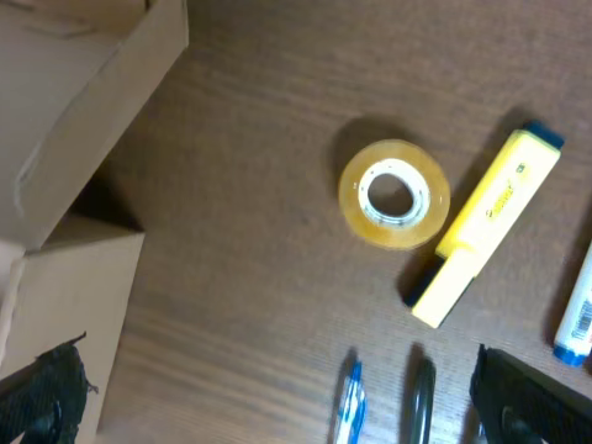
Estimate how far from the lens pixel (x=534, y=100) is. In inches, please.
about 8.7 inches

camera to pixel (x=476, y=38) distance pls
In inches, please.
about 8.6 inches

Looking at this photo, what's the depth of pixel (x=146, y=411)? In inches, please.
about 9.5 inches

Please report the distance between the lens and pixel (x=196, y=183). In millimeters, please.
about 231 millimeters

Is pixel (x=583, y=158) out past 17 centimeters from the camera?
yes

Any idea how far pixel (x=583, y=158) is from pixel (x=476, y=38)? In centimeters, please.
about 8.7 centimeters

